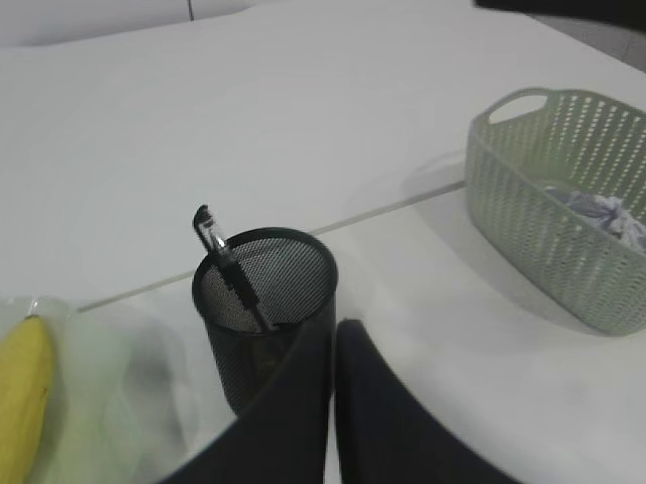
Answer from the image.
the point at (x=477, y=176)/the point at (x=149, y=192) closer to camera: point at (x=477, y=176)
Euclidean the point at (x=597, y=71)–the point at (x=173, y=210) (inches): 23.7
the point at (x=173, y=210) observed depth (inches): 19.4
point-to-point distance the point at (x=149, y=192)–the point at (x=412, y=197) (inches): 10.6
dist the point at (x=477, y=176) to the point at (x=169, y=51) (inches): 22.3
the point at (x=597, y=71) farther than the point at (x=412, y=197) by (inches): 7.7
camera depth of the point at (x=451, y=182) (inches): 20.4
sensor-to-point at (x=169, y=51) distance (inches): 30.7
